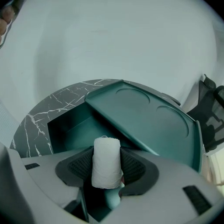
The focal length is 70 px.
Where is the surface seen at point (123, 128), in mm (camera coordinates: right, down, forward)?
(16, 24, 93)

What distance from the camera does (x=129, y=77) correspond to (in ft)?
1.787

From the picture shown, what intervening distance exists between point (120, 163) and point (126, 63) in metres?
0.608

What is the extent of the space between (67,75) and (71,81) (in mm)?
70

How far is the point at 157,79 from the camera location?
0.578 m

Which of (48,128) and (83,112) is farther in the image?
(83,112)

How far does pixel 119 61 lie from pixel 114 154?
0.580m

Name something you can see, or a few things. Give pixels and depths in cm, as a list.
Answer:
- green box (68, 126): 13.1 cm
- white roll (106, 159): 8.1 cm

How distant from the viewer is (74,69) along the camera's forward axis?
42.4 cm

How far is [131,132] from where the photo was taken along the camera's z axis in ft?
0.293

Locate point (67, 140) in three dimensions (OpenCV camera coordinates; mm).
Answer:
(-97, 65, 121)

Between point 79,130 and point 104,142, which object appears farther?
point 79,130

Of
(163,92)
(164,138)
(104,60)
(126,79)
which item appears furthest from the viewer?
(163,92)

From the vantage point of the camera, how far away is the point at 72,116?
0.127 metres

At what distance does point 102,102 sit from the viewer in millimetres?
127

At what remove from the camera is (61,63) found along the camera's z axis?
0.364 m

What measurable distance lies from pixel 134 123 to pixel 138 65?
23.20 inches

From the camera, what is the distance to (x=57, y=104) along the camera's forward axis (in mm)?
212
